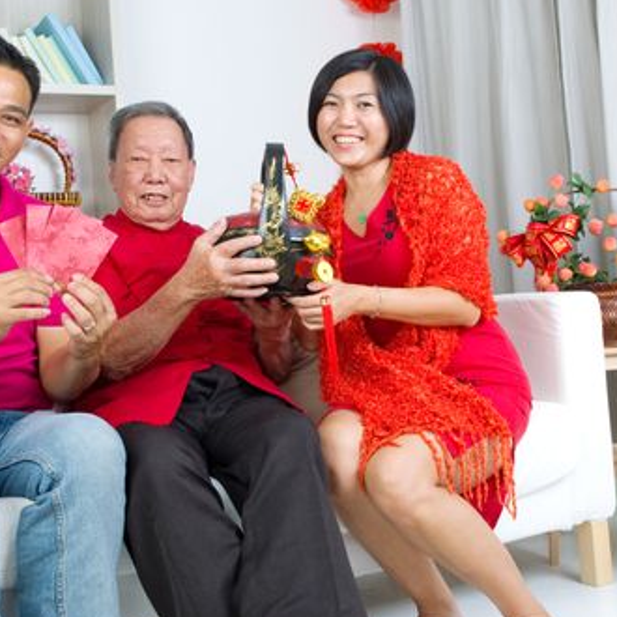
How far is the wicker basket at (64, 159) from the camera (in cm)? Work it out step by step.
Endpoints: (47, 130), (52, 204)
Physical size ≈ 22.3 cm
Apparent size = √((52 - 47)² + (204 - 130)²) = 74 px
Focal length ≈ 1000 px
Distance from the camera = focal length · physical size / apparent size = 1000 · 22.3 / 74 = 301.4 cm
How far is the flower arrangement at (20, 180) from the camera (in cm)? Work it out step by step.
Endpoints: (3, 172), (33, 186)
Physical size ≈ 9.8 cm
Apparent size = √((33 - 3)² + (186 - 172)²) = 33 px
Distance from the camera = focal length · physical size / apparent size = 1000 · 9.8 / 33 = 297.0 cm
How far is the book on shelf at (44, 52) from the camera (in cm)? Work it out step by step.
Endpoints: (28, 28), (63, 83)
Physical size ≈ 19.8 cm
Apparent size = √((63 - 28)² + (83 - 28)²) = 65 px
Distance from the camera = focal length · physical size / apparent size = 1000 · 19.8 / 65 = 304.6 cm
